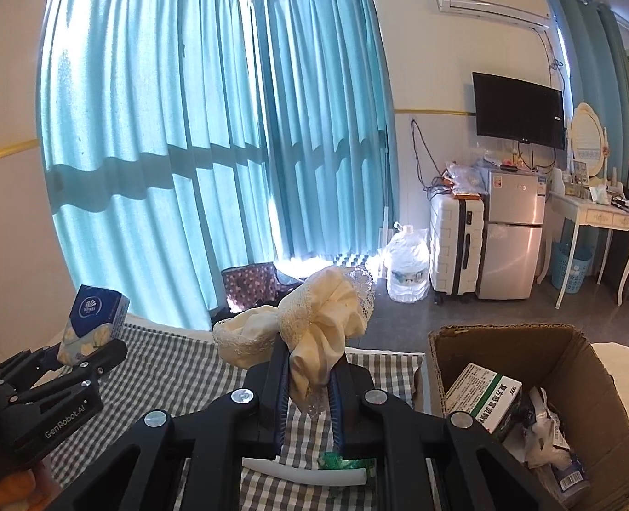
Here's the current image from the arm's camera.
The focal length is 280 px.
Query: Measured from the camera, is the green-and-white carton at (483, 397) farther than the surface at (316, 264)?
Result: No
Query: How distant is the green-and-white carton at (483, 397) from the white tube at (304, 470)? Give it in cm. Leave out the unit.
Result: 23
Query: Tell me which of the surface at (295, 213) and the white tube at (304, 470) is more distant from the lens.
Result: surface at (295, 213)
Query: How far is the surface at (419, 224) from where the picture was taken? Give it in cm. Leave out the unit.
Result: 188
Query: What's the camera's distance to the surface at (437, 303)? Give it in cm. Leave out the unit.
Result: 161
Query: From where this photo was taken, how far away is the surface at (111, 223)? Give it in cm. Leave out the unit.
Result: 83
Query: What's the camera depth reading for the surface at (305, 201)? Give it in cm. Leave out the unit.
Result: 213
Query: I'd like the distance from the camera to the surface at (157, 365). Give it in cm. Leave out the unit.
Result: 48
